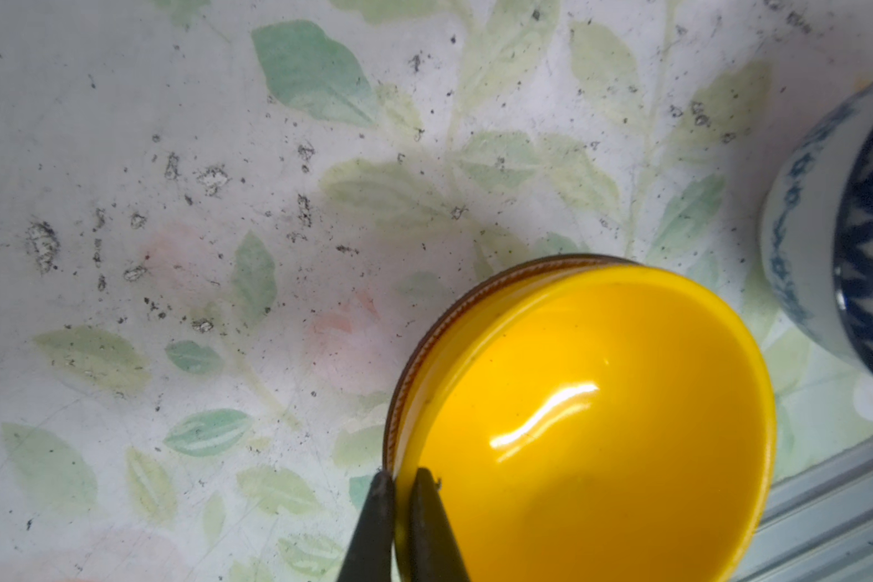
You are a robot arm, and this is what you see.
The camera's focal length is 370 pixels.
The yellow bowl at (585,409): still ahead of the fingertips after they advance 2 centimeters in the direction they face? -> yes
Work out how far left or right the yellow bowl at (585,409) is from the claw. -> 6.4 centimeters right
